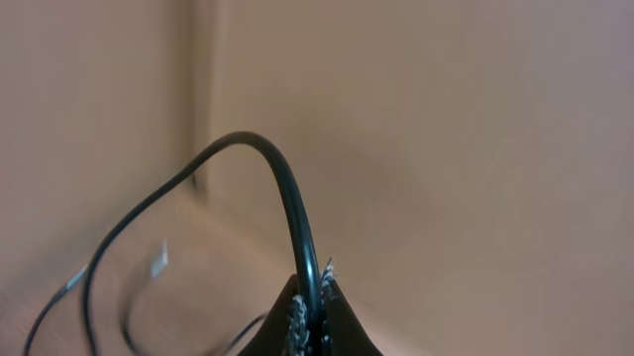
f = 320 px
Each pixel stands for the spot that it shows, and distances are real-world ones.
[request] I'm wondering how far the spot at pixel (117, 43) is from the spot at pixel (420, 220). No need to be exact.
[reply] approximately 33 centimeters
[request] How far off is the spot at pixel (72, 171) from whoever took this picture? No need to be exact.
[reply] approximately 34 centimeters
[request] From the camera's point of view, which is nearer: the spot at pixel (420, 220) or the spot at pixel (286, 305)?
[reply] the spot at pixel (286, 305)
